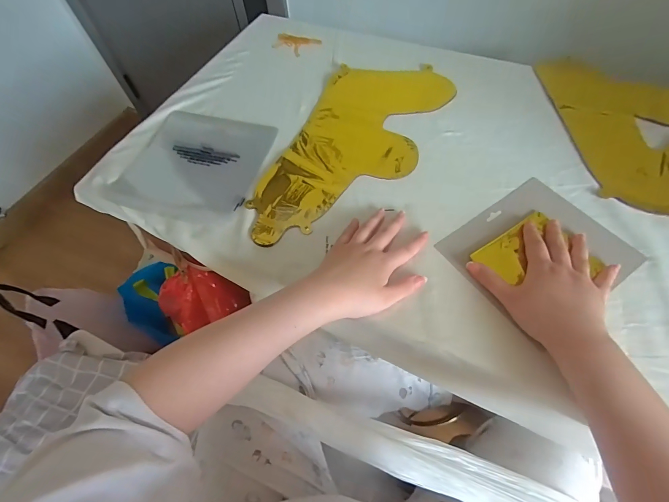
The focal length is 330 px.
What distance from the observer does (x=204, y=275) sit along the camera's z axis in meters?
0.575

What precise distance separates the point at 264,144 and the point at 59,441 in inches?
17.29

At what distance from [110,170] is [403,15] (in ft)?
2.418

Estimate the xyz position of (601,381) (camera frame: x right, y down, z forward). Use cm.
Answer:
(24.1, 11.7, 29.9)

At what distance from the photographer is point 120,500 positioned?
0.784ft

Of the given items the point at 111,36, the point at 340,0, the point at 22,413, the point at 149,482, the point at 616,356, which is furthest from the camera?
the point at 111,36

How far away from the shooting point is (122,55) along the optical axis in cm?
147.3

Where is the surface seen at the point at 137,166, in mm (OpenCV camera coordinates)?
(-312, -133, 526)

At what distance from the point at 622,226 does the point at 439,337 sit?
0.948 ft

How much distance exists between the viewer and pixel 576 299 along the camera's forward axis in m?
0.341

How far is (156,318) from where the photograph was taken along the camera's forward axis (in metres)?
0.981

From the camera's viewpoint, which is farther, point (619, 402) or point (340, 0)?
point (340, 0)

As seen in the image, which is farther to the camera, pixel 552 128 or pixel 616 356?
pixel 552 128

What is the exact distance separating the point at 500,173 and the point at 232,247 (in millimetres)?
396

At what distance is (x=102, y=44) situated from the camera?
147.1 cm

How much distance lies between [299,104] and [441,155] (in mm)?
266

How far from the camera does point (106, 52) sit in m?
1.489

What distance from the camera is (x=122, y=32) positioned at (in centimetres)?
135.5

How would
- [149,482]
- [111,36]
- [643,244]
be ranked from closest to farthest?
1. [149,482]
2. [643,244]
3. [111,36]

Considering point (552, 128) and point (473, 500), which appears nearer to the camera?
point (473, 500)

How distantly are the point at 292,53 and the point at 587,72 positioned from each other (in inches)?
22.47

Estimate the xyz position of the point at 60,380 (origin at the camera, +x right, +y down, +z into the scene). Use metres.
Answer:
(-0.565, 0.268, 0.685)

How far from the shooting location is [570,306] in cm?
33.7
